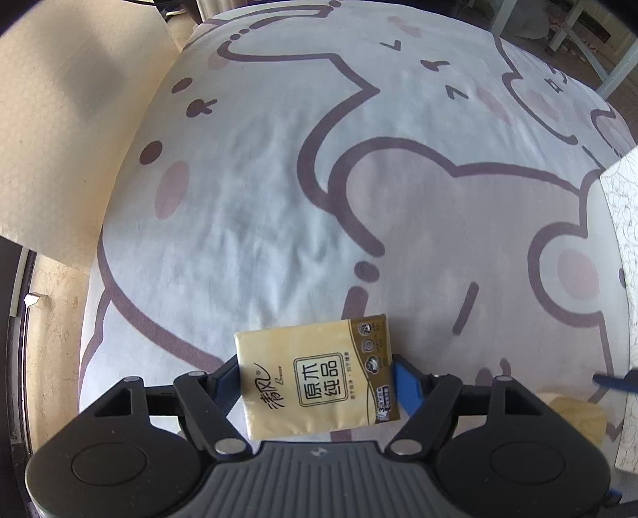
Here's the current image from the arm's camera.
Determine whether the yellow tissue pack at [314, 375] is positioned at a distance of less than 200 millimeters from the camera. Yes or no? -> yes
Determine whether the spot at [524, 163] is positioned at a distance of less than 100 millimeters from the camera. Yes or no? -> no
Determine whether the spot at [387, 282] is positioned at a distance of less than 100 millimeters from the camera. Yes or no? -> no
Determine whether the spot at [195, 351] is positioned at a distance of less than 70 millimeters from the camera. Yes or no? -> no
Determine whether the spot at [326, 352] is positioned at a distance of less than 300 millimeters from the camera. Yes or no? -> yes
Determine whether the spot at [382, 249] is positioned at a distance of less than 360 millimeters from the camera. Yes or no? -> yes
